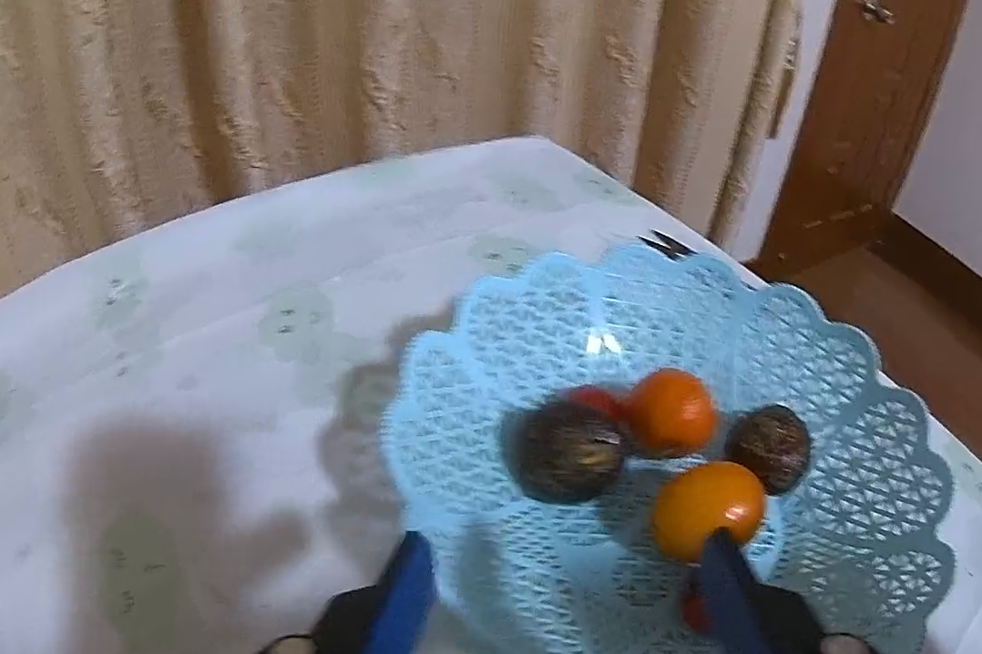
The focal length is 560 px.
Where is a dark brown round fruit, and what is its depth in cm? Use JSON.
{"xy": [767, 438], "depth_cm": 22.5}
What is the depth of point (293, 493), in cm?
21.2
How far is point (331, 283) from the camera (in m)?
0.306
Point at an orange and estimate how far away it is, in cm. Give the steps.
Location: (711, 495)
Endpoints: (650, 529), (763, 489)
Size in pixels = √((763 - 650)² + (529 - 489)²) = 120 px
Real size ≈ 4.3 cm
Depth = focal length × real size / size in pixels = 560 × 4.3 / 120 = 20.1 cm
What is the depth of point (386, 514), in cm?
21.2
